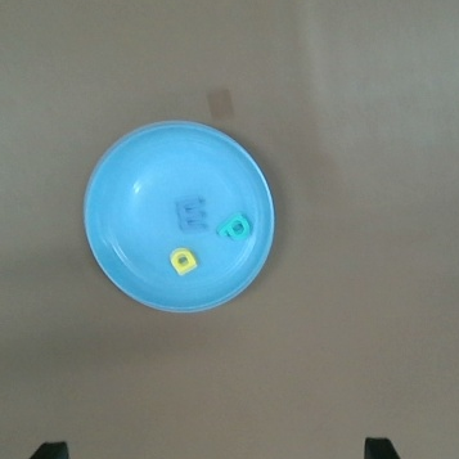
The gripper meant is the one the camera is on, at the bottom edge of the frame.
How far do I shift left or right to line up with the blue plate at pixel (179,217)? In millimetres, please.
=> 68 millimetres left, more or less.
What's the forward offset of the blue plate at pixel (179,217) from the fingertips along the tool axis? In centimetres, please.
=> 38.4 centimetres or so.
